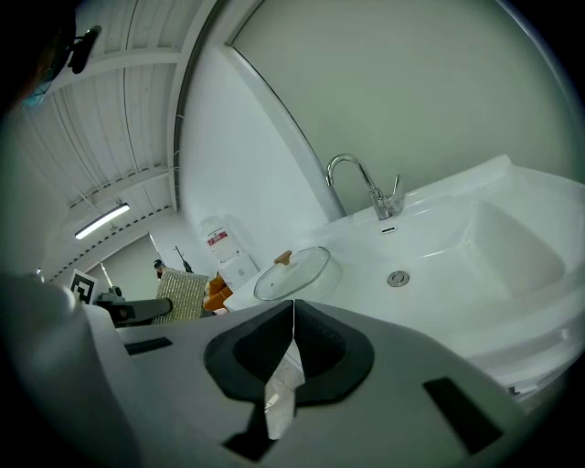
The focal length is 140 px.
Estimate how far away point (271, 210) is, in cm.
85.7
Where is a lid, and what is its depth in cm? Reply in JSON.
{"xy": [295, 271], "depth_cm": 45.3}
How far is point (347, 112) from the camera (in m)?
0.487
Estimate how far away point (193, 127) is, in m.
1.050
